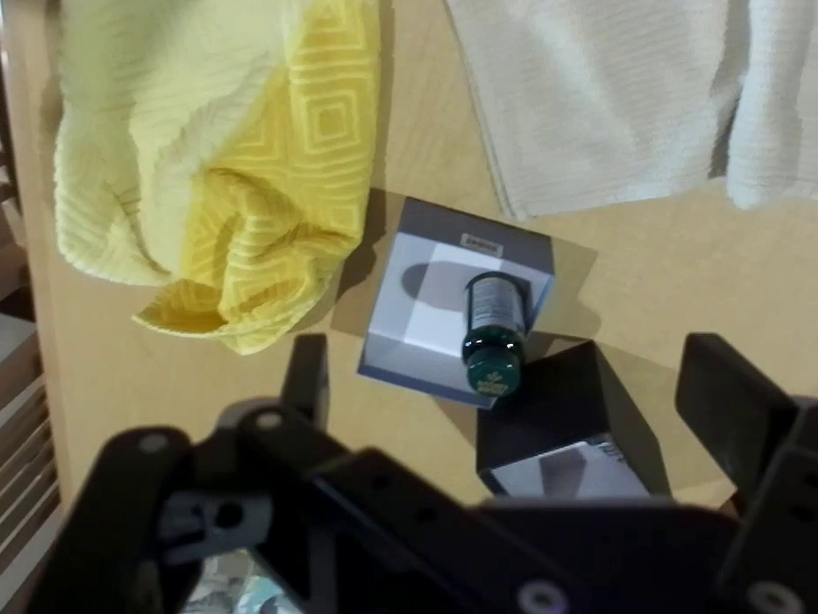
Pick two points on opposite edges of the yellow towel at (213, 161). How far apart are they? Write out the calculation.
True size ≈ 23.6 cm
Endpoints: (54, 158), (373, 166)
Size in pixels = √((373 − 54)² + (166 − 158)²) = 319 px
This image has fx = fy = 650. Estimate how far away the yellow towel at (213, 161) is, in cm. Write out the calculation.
Distance = focal length × true size ÷ size in pixels = 650 × 23.6 ÷ 319 = 48.1 cm
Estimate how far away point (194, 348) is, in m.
0.67
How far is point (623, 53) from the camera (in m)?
0.43
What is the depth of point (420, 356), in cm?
60.6
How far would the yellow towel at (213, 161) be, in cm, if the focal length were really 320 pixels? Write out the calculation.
Distance = focal length × true size ÷ size in pixels = 320 × 23.6 ÷ 319 = 23.7 cm
